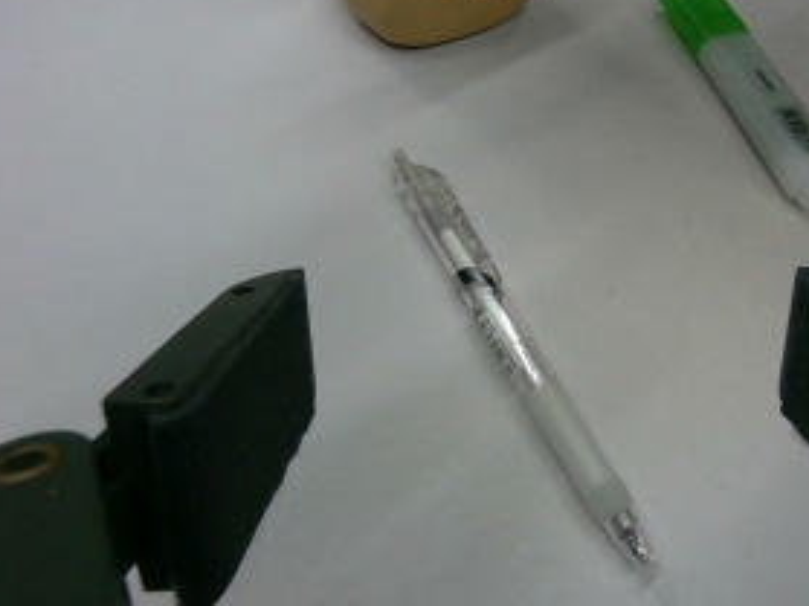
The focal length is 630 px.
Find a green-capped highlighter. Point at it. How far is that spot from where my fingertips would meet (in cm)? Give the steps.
Where the fingertips would meet: pixel (555, 294), depth: about 11.2 cm
Green-capped highlighter: pixel (758, 91), depth: about 23.9 cm
Ahead = object depth - fingertip depth = 23.9 - 11.2 = 12.7 cm
Right of the fingertips: about 9.0 cm
Down from the fingertips: about -7.0 cm
Distance = sqrt(ahead^2 + right^2 + down^2) = sqrt(12.7^2 + 9.0^2 + (-7.0)^2) = 17.1 cm
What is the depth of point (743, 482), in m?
0.175
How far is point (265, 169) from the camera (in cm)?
21.3
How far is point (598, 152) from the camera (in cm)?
23.5
